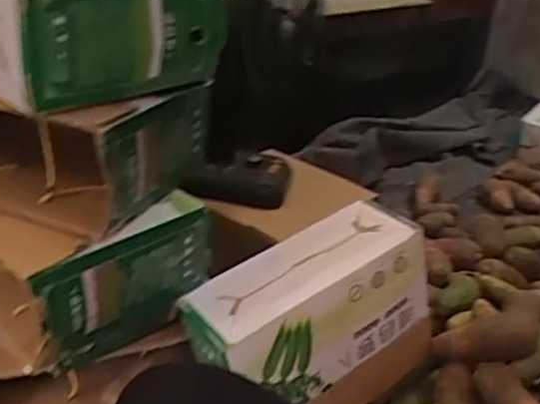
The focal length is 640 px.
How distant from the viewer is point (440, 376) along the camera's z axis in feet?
3.422

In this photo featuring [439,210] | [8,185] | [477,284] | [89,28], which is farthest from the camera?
[439,210]

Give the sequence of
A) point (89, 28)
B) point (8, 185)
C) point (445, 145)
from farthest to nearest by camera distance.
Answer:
point (445, 145) → point (8, 185) → point (89, 28)

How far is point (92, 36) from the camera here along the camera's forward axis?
69.9 cm

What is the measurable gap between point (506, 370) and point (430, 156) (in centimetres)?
120.8

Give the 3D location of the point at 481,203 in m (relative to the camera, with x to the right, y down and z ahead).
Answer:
(0.639, 0.006, 1.913)

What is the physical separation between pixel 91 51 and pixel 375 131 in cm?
134.4

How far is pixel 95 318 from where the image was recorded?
2.595 feet

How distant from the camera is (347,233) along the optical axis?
98.5 centimetres

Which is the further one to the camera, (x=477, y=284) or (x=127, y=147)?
(x=477, y=284)

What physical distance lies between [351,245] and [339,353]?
161 millimetres

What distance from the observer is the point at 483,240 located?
1.538m

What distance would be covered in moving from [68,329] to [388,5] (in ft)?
5.247

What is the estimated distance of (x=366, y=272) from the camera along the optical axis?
90.5cm

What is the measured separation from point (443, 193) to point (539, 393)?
0.950 meters

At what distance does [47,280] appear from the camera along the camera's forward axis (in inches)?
28.08

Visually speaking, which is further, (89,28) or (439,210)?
(439,210)

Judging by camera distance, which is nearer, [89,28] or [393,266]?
[89,28]

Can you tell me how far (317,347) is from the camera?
906mm

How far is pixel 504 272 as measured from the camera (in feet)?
4.391

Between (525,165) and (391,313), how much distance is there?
4.429 feet

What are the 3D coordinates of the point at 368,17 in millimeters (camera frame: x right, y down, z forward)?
(292, -544, 1880)

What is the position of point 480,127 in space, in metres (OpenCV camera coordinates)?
(0.775, -0.275, 2.338)
